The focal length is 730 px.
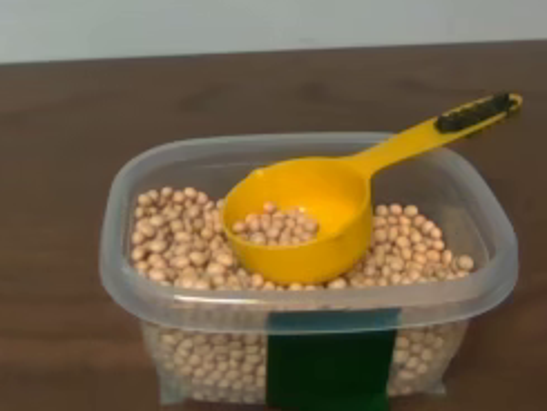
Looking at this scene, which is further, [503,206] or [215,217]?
[503,206]

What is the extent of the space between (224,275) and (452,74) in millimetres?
362

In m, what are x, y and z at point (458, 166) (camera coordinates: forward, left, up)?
(0.329, -0.080, 0.018)

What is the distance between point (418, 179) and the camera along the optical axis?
1.136 ft

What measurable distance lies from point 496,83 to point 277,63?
168 millimetres

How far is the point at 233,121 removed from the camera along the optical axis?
510 millimetres

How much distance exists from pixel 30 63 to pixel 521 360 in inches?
17.88

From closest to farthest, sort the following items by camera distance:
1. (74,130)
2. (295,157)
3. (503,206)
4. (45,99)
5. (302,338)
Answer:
1. (302,338)
2. (295,157)
3. (503,206)
4. (74,130)
5. (45,99)

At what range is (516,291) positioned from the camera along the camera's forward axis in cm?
36.7

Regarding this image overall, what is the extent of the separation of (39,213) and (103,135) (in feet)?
0.318

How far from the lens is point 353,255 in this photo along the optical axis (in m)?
0.285

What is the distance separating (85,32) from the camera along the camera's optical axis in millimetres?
588

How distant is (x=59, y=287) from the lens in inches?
14.33

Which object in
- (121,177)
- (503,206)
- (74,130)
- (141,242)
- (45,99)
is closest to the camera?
(141,242)

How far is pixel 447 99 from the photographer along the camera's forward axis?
540mm

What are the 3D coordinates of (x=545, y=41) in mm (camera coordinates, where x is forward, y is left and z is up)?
(634, -227, 139)

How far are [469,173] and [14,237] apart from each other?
244 millimetres

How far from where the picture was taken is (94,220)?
412 mm

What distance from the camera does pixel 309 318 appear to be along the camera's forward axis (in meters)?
0.259

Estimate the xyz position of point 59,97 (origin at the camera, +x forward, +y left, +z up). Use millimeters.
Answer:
(545, 167, 84)

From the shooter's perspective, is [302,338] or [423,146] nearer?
[302,338]

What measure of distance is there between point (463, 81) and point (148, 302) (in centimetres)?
38.2

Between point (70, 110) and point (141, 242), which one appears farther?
point (70, 110)
